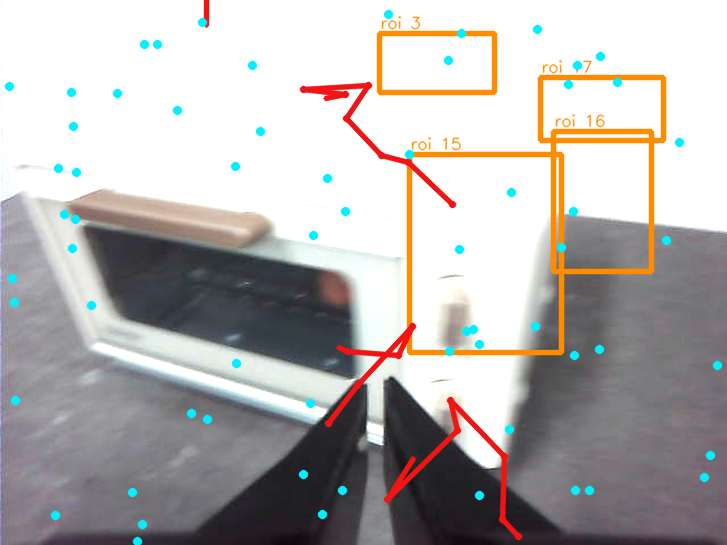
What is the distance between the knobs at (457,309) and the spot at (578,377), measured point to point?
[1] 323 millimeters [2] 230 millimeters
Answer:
[2] 230 millimeters
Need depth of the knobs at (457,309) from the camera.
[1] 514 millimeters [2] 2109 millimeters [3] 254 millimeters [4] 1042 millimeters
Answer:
[3] 254 millimeters
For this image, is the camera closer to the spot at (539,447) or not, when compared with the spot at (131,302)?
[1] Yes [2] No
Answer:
[1] Yes
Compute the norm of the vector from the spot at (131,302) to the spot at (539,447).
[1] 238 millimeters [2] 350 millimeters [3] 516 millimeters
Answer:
[2] 350 millimeters
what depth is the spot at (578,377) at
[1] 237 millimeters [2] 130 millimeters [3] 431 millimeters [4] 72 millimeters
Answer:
[3] 431 millimeters
